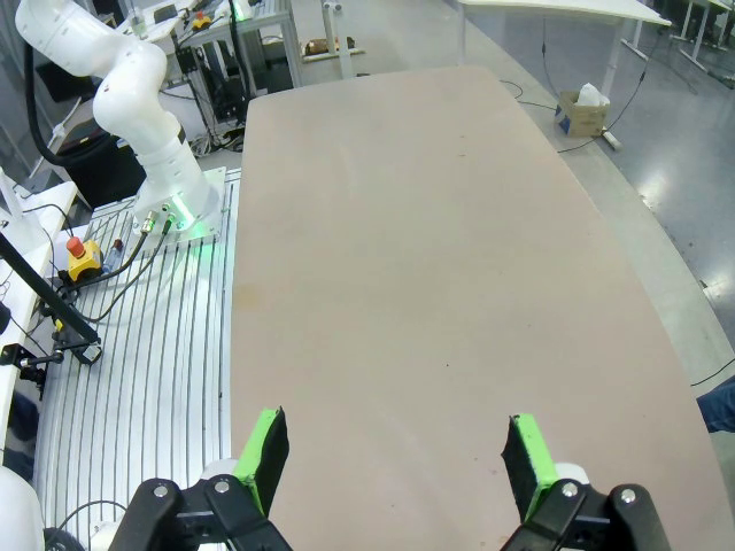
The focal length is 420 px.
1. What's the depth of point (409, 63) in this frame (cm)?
approx. 294.9 cm
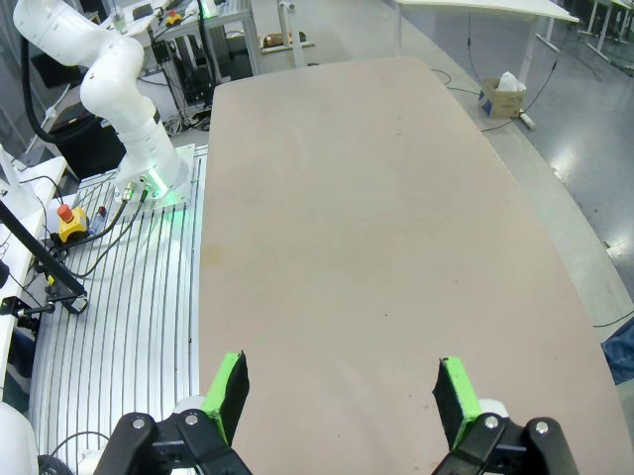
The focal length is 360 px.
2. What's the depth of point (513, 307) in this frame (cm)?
approx. 46.8 cm
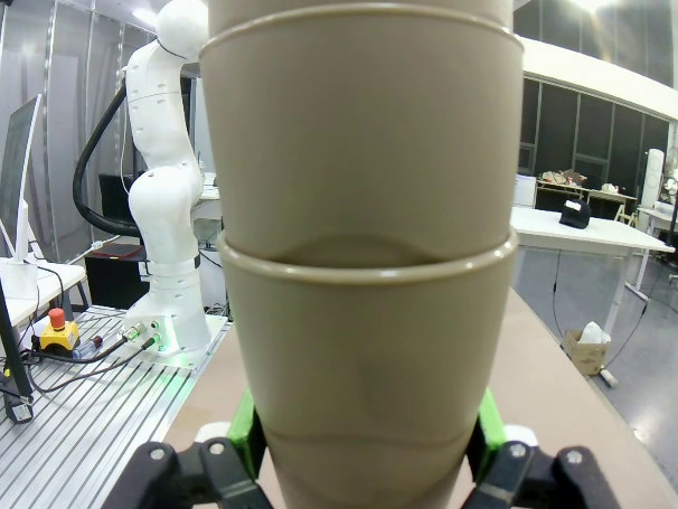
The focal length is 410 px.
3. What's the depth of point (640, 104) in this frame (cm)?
approx. 515.1 cm
